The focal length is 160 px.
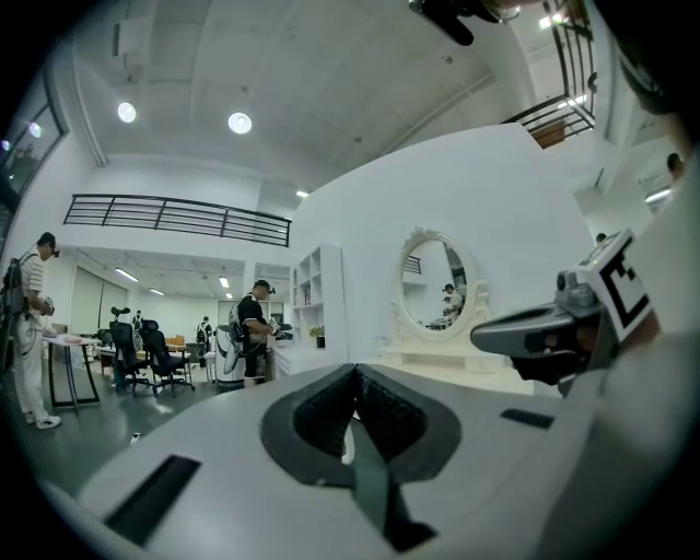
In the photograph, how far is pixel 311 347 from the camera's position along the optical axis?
1943 mm

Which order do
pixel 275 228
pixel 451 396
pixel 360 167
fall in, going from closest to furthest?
1. pixel 451 396
2. pixel 360 167
3. pixel 275 228

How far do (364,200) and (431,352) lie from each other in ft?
4.942

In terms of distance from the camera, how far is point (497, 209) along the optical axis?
0.672 metres

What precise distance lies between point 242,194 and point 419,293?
192.36 inches

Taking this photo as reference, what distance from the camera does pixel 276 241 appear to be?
152.37 inches

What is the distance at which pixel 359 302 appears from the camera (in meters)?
1.552

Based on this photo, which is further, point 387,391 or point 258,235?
point 258,235

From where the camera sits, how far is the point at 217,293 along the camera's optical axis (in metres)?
4.757

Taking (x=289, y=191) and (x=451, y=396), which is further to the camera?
(x=289, y=191)

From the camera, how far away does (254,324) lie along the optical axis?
1.759m

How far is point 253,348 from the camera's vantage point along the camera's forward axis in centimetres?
176.7

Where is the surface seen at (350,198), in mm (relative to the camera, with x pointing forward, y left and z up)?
(1845, 13, 976)

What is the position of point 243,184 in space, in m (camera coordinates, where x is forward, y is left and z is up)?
(3.707, 3.004, 2.665)

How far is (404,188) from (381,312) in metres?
1.030

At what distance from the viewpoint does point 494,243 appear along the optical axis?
688 mm

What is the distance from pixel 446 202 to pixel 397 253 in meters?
0.499
